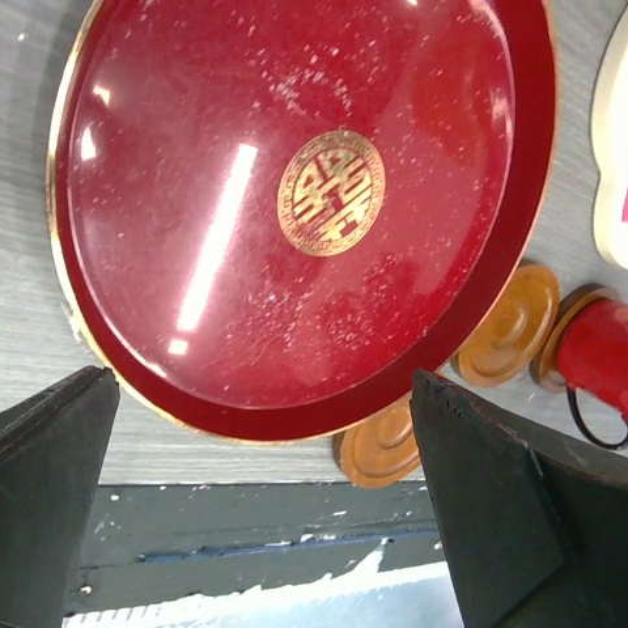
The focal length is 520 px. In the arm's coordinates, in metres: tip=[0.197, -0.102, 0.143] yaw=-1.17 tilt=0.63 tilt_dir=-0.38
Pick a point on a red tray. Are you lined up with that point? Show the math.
Red tray: at (295, 189)
Spot straight below the gripper: (143, 253)
Offset right in the picture ≈ 0.084 m
Offset up in the picture ≈ 0.023 m
Picture right, in the arm's axes = (cos(yaw), sin(yaw)) = (cos(-1.17), sin(-1.17)) = (0.390, -0.921)
Picture up, in the arm's axes = (-sin(yaw), cos(yaw)) = (0.921, 0.390)
Move = offset right · picture right + offset up · picture up = 0.084 · (0.390, -0.921) + 0.023 · (0.921, 0.390) = (0.054, -0.068) m
Target = tip + move = (0.197, -0.102) + (0.054, -0.068) = (0.251, -0.170) m
Distance to move = √(0.054² + (-0.068)²) = 0.087 m
Lined up (within 0.02 m)? 0.087 ≥ 0.02, so no
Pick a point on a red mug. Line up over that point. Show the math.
Red mug: at (624, 353)
Spot straight below the gripper: (143, 253)
Offset right in the picture ≈ 0.356 m
Offset up in the picture ≈ -0.119 m
Picture right, in the arm's axes = (cos(yaw), sin(yaw)) = (cos(-1.17), sin(-1.17)) = (0.390, -0.921)
Picture up, in the arm's axes = (-sin(yaw), cos(yaw)) = (0.921, 0.390)
Move = offset right · picture right + offset up · picture up = 0.356 · (0.390, -0.921) + (-0.119) · (0.921, 0.390) = (0.029, -0.374) m
Target = tip + move = (0.197, -0.102) + (0.029, -0.374) = (0.226, -0.476) m
Distance to move = √(0.029² + (-0.374)²) = 0.375 m
Lined up to begin with (within 0.02 m)? 0.375 ≥ 0.02, so no
